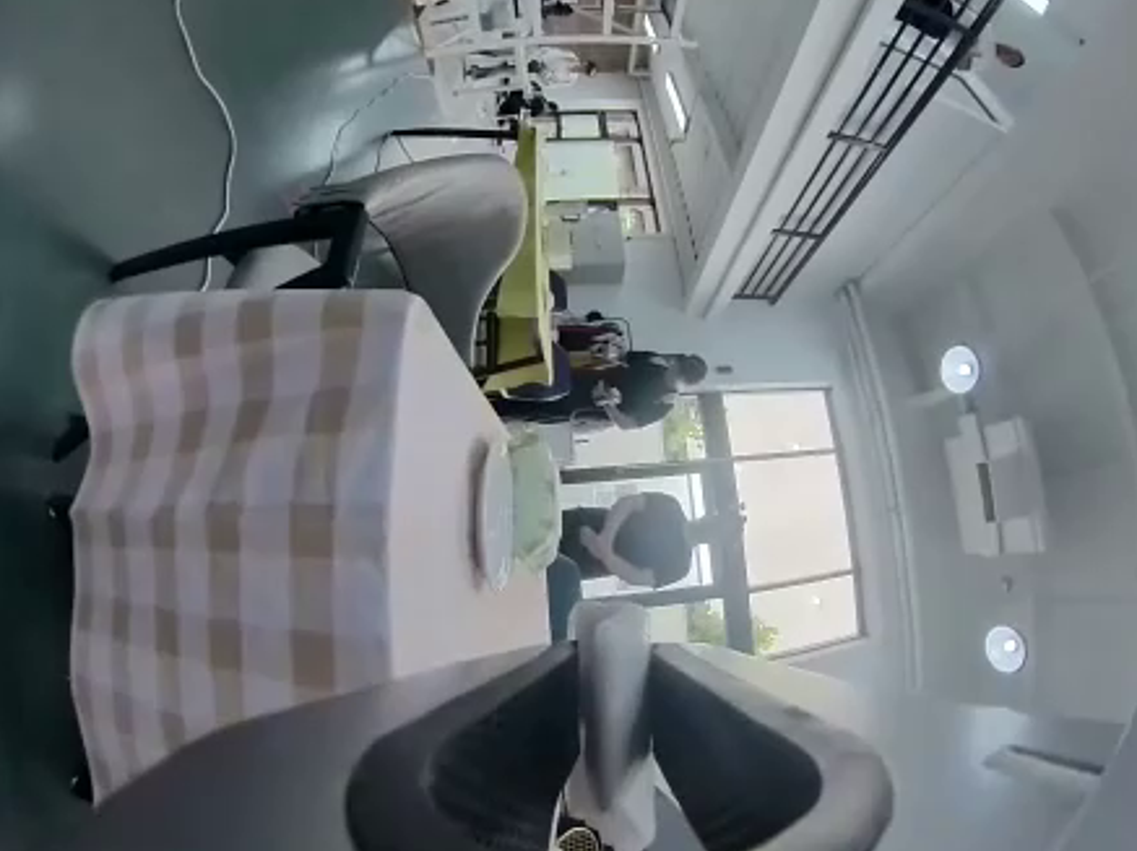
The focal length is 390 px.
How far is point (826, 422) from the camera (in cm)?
470.1
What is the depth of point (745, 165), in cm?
270.0
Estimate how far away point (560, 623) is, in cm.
114.0
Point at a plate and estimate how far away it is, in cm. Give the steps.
Position in the image: (493, 487)
Opposite edges: (493, 443), (493, 586)
Apparent size = 586 - 443 = 143 px
Actual size ≈ 14.4 cm
Depth = focal length * actual size / apparent size = 390 * 14.4 / 143 = 39.3 cm
